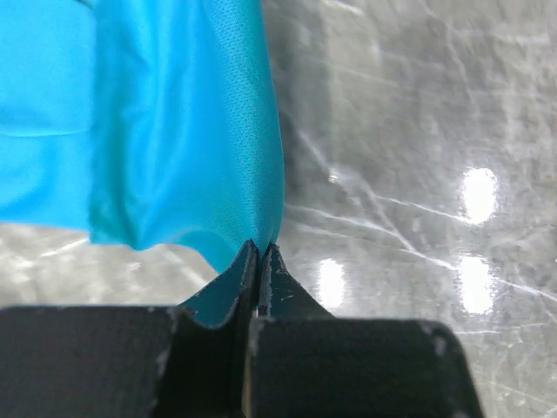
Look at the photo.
camera depth of the spot at pixel (247,244) (mm) ... 142
closer to camera (the spot at pixel (479,371) vs the spot at pixel (124,201)) ... spot at pixel (479,371)
range to the spot at pixel (332,211) (mm) ... 227
far object the spot at pixel (334,151) vs the spot at pixel (183,296) ... spot at pixel (183,296)
depth to the spot at pixel (75,103) (mm) ... 248
